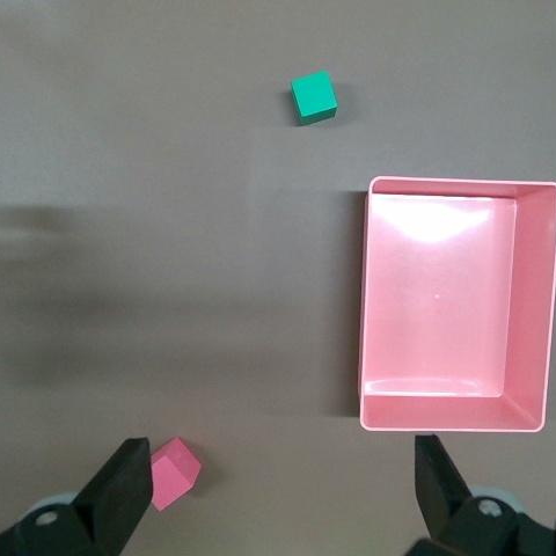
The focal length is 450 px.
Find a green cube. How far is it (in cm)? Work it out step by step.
Position in the image: (313, 97)
Edges: (307, 75), (320, 121)
Apparent span = √((320 − 307)² + (121 − 75)²) = 48 px
Physical span ≈ 6.0 cm
Depth = focal length × physical span ÷ apparent span = 450 × 6.0 ÷ 48 = 56.2 cm
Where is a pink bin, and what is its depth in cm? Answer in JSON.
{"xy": [550, 301], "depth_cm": 58.3}
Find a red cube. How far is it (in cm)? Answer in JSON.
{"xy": [173, 473], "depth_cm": 60.8}
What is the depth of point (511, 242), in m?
0.655
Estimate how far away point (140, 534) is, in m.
0.689
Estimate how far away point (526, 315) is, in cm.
62.9
